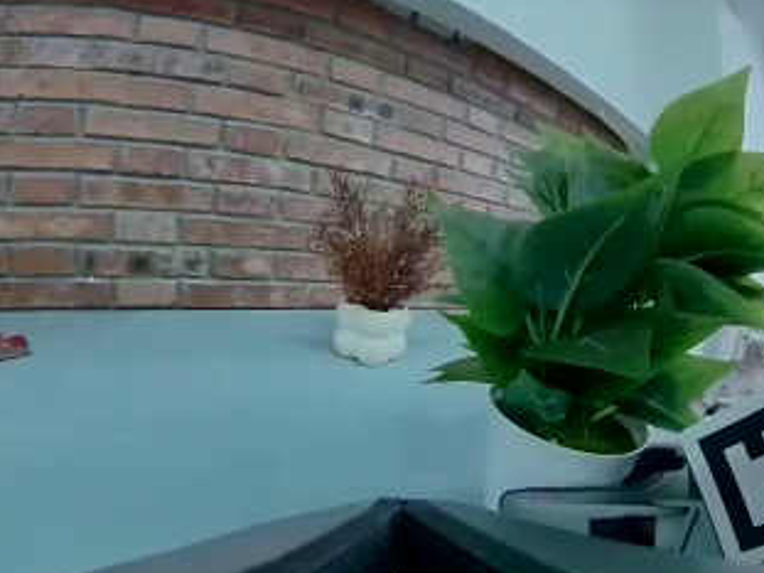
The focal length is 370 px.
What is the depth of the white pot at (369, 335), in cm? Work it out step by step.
Actual size ≈ 9.8 cm
Edges: (335, 332), (406, 338)
Apparent size = √((406 − 335)² + (338 − 332)²) = 71 px
Distance from the camera = focal length × actual size ÷ apparent size = 370 × 9.8 ÷ 71 = 51.1 cm
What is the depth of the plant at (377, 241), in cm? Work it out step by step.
Actual size ≈ 13.9 cm
Edges: (367, 309), (383, 205)
Apparent size = √((383 − 367)² + (309 − 205)²) = 105 px
Distance from the camera = focal length × actual size ÷ apparent size = 370 × 13.9 ÷ 105 = 49.0 cm
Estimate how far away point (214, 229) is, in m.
0.620
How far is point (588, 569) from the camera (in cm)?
6.6
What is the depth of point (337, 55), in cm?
63.4
